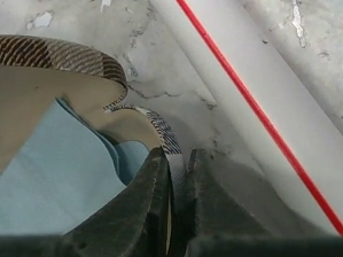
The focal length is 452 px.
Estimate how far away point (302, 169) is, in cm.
11.9
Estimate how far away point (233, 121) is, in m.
0.14
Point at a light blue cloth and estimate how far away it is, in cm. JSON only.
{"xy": [50, 179], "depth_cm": 17.0}
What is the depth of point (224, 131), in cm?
16.5
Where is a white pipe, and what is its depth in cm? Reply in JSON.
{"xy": [211, 30], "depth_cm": 13.9}
